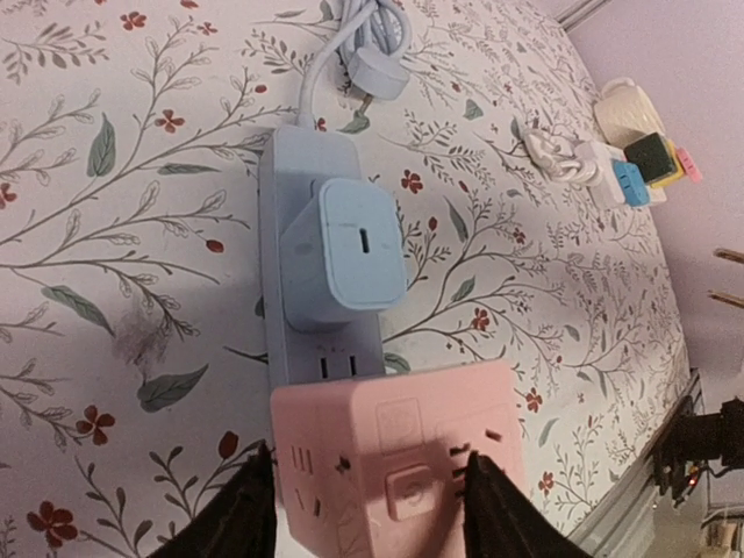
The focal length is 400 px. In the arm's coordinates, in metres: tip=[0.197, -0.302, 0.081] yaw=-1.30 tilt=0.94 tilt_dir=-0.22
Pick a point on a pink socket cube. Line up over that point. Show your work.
Pink socket cube: at (373, 452)
Spot straight below the gripper: (369, 474)
Gap right in the picture: about -0.006 m
Gap up in the picture: about 0.007 m
Picture right, in the arm's axes = (cos(yaw), sin(yaw)) = (cos(-1.30), sin(-1.30)) = (0.267, -0.964)
Picture up, in the arm's axes = (-sin(yaw), cos(yaw)) = (0.964, 0.267)
Move = gap right * picture right + gap up * picture up = -0.006 * (0.267, -0.964) + 0.007 * (0.964, 0.267) = (0.005, 0.008) m
Goal = tip + move = (0.197, -0.302) + (0.005, 0.008) = (0.202, -0.294) m
Distance to move = sqrt(0.005^2 + 0.008^2) = 0.009 m
Lined up before the move (within 0.02 m)? 0.009 < 0.02, so yes
